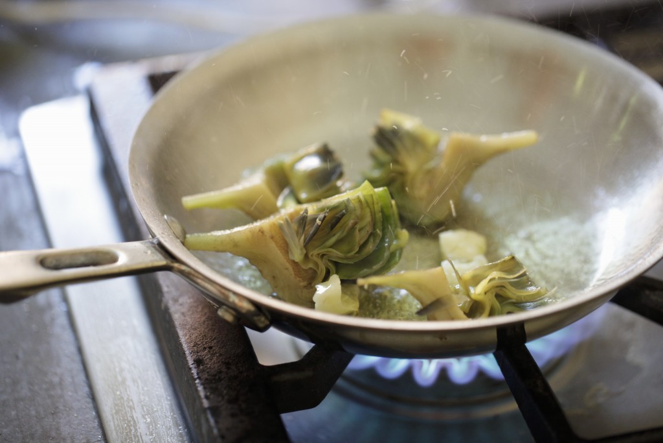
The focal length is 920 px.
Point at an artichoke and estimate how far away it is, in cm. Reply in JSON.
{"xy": [315, 242], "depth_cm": 36.0}
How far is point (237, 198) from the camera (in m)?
0.40
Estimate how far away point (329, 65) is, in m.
0.49
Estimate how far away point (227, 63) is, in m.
0.46
